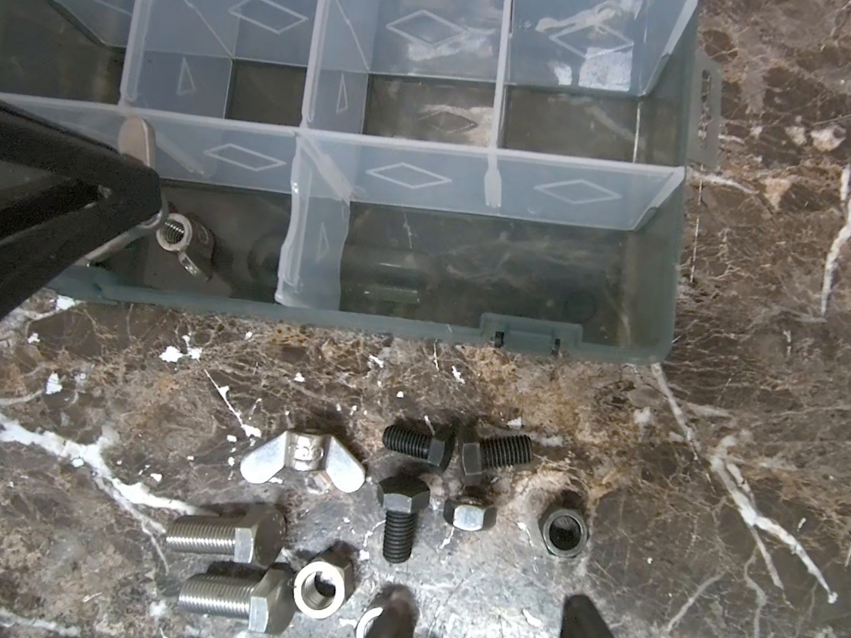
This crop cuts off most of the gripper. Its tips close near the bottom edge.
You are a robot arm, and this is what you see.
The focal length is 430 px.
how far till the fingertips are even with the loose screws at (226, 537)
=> Roughly 3.3 in.
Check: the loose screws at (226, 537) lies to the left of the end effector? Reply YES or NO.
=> YES
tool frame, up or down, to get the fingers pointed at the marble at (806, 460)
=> To aim directly at the marble at (806, 460), the end effector must shift, in its own frame, down.
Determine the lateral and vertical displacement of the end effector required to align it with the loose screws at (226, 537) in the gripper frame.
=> It's 4.7 in to the left and 2.5 in down.
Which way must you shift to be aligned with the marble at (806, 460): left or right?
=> Hmm, right.
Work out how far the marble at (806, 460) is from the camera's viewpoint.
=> Close to 8.2 in.
